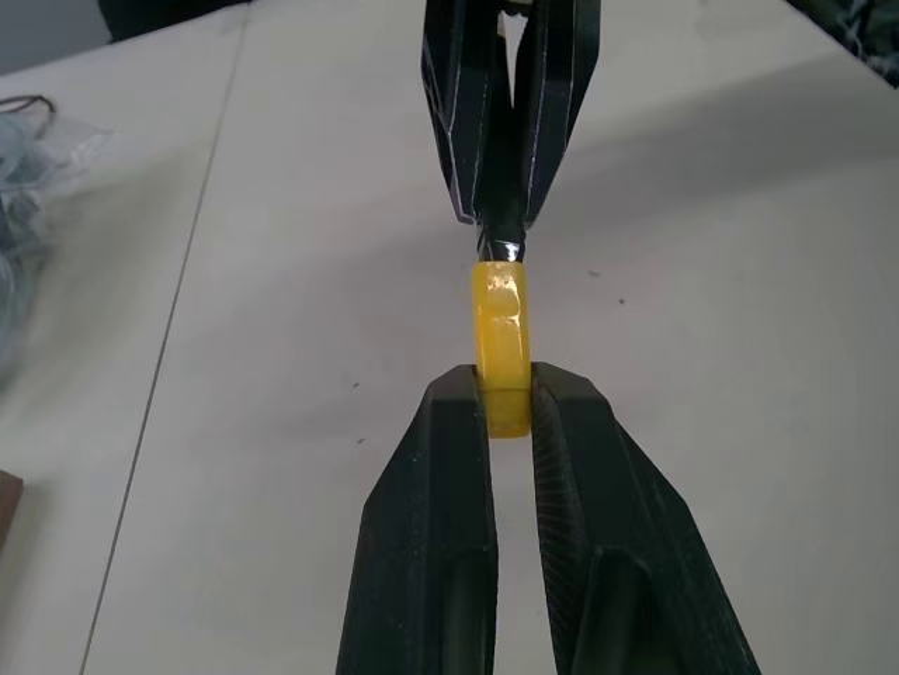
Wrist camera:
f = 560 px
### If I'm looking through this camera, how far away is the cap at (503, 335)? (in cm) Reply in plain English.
The cap at (503, 335) has a depth from the camera of 10 cm.

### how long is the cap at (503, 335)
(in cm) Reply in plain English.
In real life, the cap at (503, 335) is about 3 cm long.

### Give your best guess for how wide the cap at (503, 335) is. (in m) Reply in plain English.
From the image, the width of the cap at (503, 335) is estimated at 0.01 m.

